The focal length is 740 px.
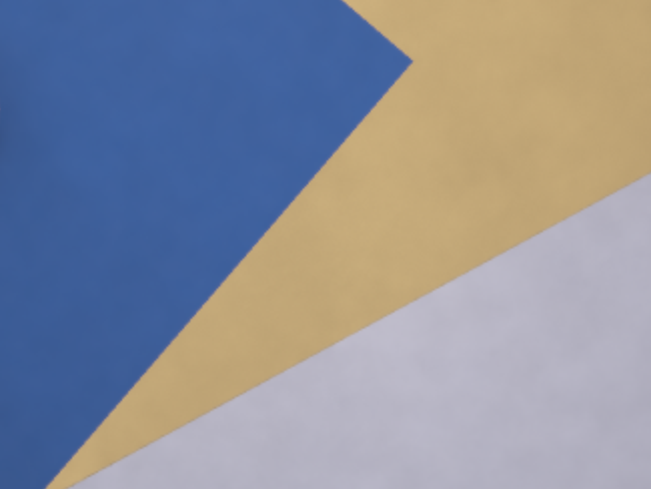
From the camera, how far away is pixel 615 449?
1.325 m

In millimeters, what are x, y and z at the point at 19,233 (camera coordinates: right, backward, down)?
(-163, -376, -6)

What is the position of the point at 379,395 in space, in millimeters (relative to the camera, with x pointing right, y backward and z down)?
(79, -1249, 241)

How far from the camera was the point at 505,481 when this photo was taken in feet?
4.328

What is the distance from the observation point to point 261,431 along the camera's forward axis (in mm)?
1242

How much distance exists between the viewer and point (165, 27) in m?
0.357

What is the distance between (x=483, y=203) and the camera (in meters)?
0.405

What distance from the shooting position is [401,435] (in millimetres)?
1274

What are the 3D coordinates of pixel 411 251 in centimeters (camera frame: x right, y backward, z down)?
(4.3, -40.7, 0.3)

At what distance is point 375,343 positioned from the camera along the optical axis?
122.3 centimetres

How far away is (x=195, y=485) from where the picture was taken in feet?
4.120

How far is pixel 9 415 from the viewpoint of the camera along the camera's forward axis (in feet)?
1.327
